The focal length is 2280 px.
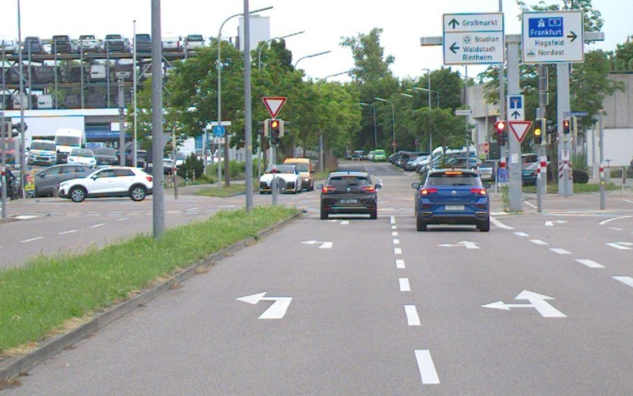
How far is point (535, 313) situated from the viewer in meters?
24.0

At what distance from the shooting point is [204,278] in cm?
3041

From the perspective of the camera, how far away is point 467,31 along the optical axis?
7689 cm

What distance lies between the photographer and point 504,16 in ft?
252

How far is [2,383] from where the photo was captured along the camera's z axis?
15.2 m

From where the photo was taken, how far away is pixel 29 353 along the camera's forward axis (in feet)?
56.0

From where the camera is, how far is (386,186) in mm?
68095

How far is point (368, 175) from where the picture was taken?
68240mm
